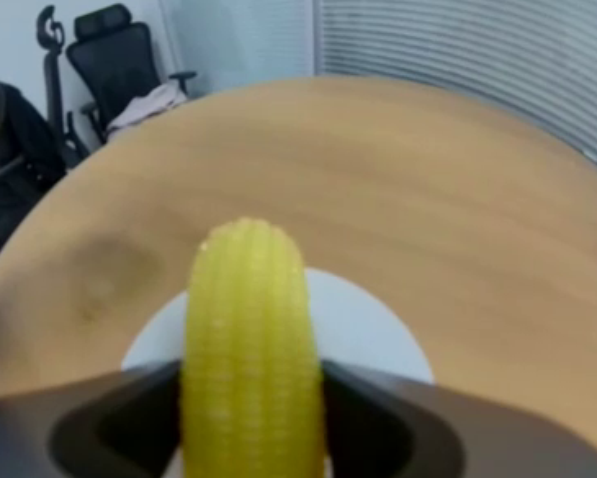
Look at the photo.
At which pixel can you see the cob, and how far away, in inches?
<246, 305>, 3.3 in
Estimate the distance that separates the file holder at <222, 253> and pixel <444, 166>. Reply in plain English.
I can't tell, because I don't see any file holder.
